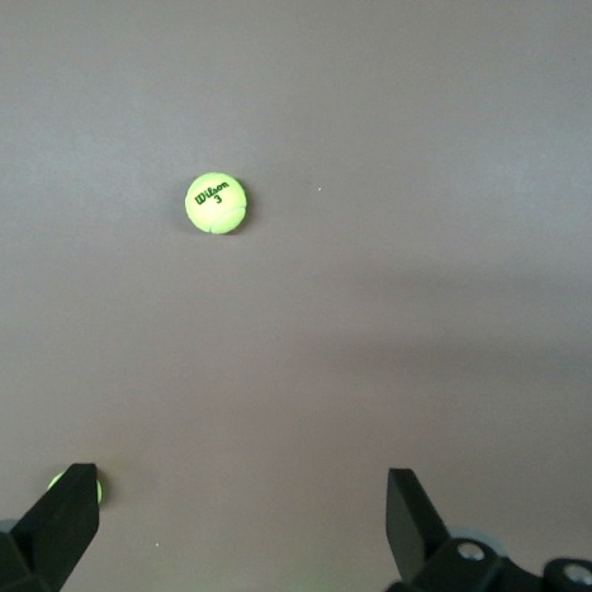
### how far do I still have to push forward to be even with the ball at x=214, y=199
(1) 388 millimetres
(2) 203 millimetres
1

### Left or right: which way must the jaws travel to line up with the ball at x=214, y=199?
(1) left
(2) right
1

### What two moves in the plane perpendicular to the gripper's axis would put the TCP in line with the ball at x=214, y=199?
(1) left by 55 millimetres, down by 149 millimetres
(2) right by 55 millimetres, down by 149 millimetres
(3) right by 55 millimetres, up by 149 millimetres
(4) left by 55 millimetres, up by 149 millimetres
4

